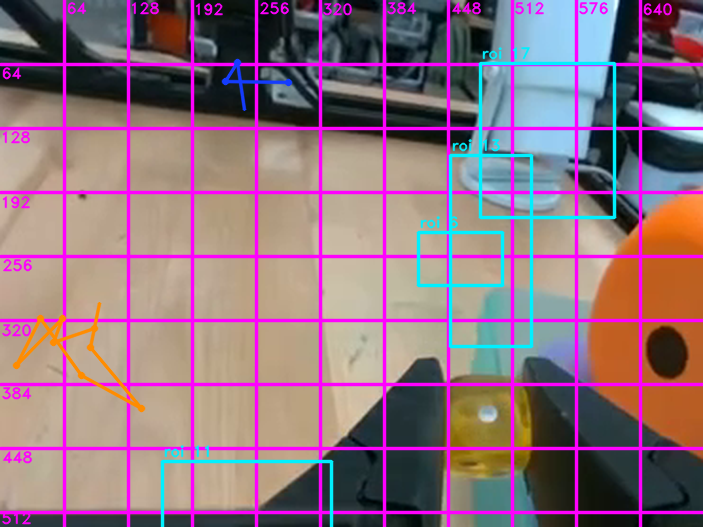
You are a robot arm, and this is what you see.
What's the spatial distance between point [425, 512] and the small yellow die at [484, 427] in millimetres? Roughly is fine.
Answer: approximately 31 millimetres
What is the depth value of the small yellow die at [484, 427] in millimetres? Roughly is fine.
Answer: approximately 93 millimetres
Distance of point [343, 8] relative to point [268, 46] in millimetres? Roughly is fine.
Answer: approximately 1666 millimetres
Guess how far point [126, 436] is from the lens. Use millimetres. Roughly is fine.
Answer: approximately 278 millimetres
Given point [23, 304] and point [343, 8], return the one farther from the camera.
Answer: point [343, 8]
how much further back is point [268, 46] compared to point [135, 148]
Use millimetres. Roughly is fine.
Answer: approximately 88 millimetres
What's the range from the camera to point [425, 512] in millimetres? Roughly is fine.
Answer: approximately 64 millimetres
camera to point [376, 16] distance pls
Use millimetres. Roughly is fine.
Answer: approximately 2140 millimetres
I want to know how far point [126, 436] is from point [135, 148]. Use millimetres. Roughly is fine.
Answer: approximately 315 millimetres
